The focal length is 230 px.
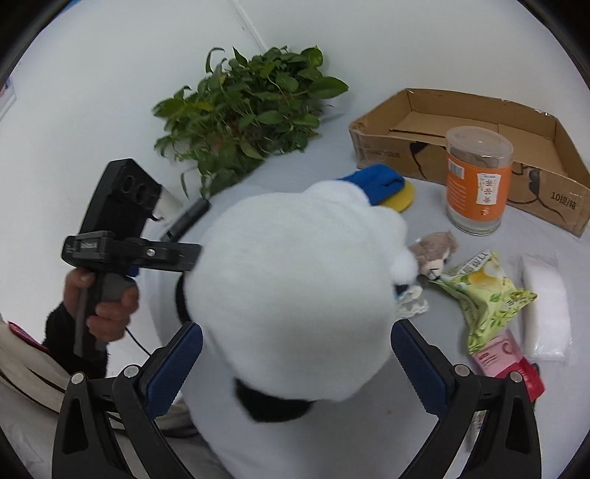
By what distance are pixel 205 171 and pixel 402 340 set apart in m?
0.65

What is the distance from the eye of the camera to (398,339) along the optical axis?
98mm

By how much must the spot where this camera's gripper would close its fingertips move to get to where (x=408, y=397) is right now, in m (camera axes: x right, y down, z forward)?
(0.097, 0.089, 0.024)

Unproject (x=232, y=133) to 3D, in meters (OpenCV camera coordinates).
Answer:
(-0.171, -0.324, 0.523)

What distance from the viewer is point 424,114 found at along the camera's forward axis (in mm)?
466

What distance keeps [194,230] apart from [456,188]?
55.9 centimetres

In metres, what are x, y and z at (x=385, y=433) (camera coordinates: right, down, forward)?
(0.077, 0.154, 0.139)

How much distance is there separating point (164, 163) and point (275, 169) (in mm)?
419

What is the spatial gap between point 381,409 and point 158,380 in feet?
0.59

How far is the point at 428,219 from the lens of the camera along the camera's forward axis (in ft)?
0.86

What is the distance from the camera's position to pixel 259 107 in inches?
21.32

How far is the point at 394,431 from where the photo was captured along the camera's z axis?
137mm

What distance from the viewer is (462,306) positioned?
0.18m

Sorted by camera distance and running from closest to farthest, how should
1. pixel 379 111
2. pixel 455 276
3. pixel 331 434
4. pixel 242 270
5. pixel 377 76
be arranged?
pixel 242 270 → pixel 331 434 → pixel 455 276 → pixel 379 111 → pixel 377 76

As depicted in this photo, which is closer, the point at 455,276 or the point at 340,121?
the point at 455,276

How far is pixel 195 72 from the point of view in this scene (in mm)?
519

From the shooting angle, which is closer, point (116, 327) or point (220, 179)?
point (116, 327)

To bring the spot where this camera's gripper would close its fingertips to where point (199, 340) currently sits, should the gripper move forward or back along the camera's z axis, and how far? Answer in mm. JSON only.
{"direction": "back", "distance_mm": 28}

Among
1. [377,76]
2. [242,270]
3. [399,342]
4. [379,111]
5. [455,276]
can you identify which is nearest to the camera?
[399,342]

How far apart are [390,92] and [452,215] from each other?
0.52m

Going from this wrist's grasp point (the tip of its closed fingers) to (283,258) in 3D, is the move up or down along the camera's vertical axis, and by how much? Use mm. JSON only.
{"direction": "up", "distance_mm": 35}

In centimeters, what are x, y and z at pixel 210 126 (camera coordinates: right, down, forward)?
(-23.6, -35.3, 51.8)

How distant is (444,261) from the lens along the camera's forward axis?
213 mm

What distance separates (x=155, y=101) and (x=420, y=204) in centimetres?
79.6

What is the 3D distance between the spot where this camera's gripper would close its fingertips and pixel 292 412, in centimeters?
13.4

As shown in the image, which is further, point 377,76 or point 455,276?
point 377,76

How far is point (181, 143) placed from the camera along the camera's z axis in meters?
0.59
